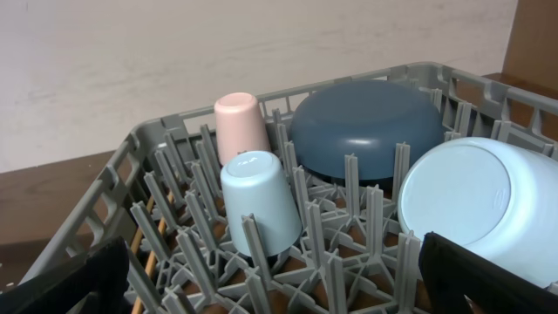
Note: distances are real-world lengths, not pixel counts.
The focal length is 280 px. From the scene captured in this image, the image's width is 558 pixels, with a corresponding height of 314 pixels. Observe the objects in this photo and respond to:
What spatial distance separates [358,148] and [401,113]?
7.0cm

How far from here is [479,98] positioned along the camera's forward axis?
1.281ft

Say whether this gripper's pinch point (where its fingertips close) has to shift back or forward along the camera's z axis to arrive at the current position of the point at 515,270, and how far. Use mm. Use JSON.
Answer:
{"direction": "forward", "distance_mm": 72}

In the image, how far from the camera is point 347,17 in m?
0.543

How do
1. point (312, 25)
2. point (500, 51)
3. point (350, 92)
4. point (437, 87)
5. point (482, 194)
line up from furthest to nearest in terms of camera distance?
point (500, 51) → point (312, 25) → point (437, 87) → point (350, 92) → point (482, 194)

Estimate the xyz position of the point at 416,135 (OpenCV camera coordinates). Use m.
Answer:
(0.148, -0.021, 0.299)

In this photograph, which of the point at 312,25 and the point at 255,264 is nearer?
the point at 255,264

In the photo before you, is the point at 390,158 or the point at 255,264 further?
the point at 390,158

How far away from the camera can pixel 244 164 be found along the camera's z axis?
0.263m

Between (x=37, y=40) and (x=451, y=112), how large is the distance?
718 millimetres

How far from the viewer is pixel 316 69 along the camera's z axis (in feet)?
1.915

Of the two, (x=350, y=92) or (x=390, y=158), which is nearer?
(x=390, y=158)

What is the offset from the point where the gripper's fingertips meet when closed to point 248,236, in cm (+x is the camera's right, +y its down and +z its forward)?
(-2.2, 3.1, 13.6)

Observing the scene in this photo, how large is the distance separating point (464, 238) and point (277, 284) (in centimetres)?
15.3

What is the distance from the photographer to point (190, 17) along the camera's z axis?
51.7 centimetres

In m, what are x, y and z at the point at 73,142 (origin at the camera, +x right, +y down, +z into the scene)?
(-0.440, -0.028, 0.608)

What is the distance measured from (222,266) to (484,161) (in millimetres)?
246

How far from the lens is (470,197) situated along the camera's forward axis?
0.638 feet

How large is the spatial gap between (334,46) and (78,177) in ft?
1.846

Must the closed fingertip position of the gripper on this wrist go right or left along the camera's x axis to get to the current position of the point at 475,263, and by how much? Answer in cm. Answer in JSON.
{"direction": "right", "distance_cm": 4.9}

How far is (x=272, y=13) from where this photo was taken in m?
0.527

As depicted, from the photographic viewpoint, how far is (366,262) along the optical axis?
255 millimetres

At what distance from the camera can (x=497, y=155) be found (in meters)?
0.194

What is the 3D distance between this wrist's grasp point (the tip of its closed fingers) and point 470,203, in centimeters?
16.6

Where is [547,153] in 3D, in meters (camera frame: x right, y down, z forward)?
(0.278, -0.002, 0.288)

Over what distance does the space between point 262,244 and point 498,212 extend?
0.179 metres

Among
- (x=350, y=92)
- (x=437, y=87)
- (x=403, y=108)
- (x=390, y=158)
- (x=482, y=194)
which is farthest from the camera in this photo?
(x=437, y=87)
